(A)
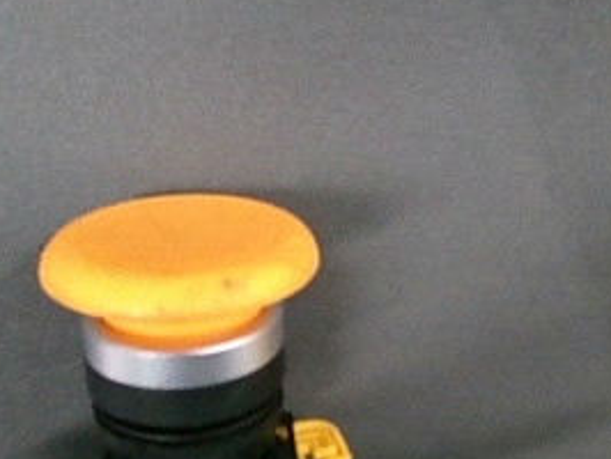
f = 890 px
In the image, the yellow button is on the left.
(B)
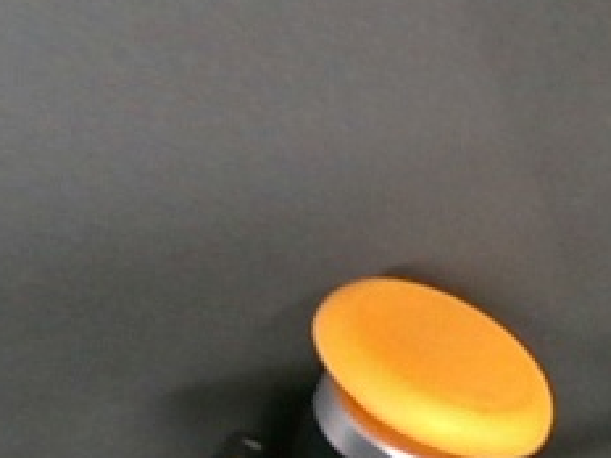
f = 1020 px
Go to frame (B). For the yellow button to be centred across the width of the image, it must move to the left.
